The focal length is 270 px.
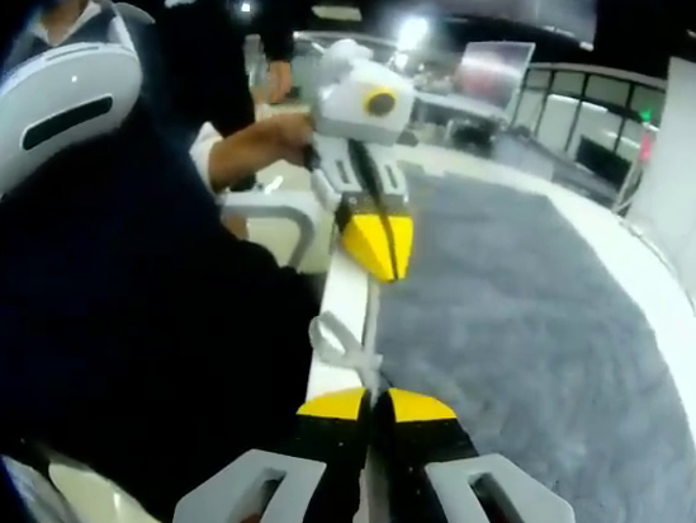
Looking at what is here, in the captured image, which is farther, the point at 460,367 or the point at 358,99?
the point at 358,99

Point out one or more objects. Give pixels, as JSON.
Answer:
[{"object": "white headset", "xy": [53, 103]}]

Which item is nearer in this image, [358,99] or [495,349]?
[495,349]

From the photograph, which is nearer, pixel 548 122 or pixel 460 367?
pixel 460 367

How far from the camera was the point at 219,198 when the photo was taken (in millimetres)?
402

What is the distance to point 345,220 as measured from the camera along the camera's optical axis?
18.6cm

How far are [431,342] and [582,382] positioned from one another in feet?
0.387

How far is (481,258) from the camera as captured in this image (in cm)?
21.7

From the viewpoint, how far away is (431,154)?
20.46 inches

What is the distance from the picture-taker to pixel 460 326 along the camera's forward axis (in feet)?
0.497

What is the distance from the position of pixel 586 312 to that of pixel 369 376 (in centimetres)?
21.2

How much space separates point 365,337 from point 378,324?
11 mm

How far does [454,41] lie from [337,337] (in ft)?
18.288

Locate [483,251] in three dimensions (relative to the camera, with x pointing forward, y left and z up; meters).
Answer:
(0.226, -0.125, 0.009)

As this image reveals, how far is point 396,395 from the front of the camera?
0.329ft

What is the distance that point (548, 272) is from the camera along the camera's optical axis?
0.215 m

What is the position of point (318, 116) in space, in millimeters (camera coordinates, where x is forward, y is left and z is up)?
(194, 25, 117)

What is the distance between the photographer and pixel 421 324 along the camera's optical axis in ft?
0.496
